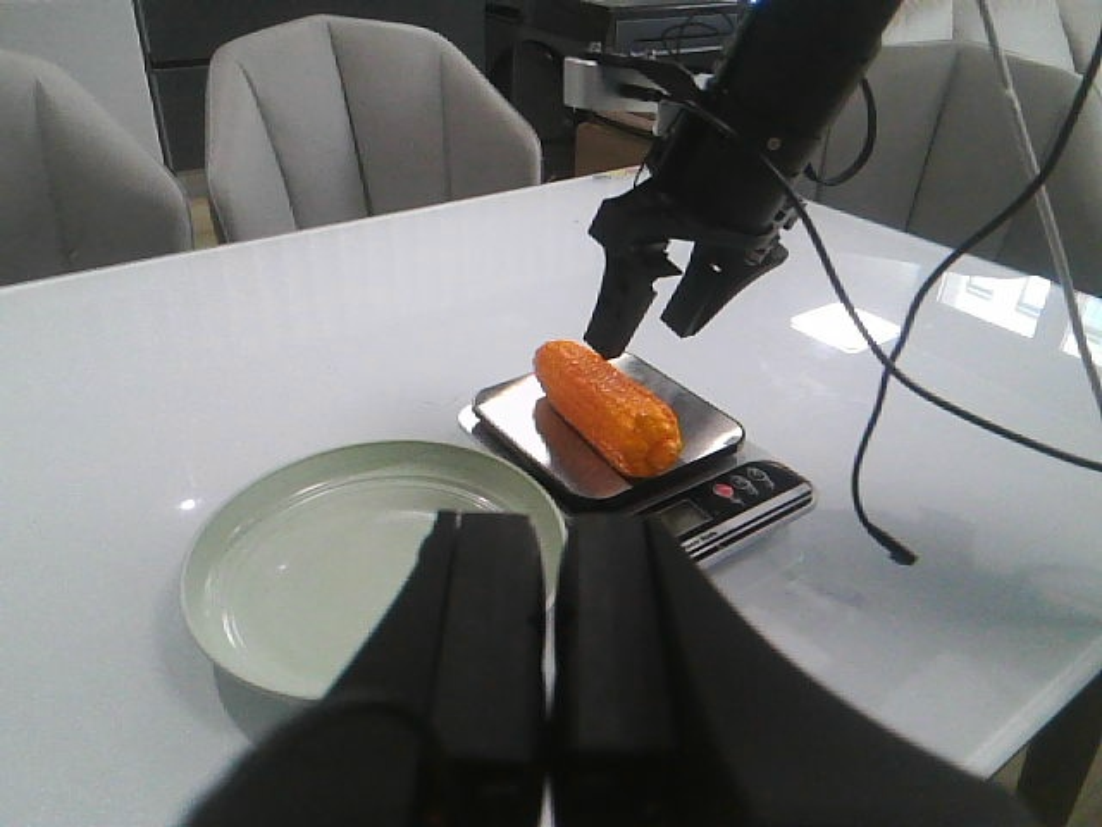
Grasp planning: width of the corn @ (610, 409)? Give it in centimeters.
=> 4.6 centimeters
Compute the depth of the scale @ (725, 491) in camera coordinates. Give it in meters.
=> 0.502 meters
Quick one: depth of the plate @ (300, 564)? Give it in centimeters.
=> 45.6 centimeters
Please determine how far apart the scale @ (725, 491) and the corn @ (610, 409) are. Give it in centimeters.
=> 8.7 centimeters
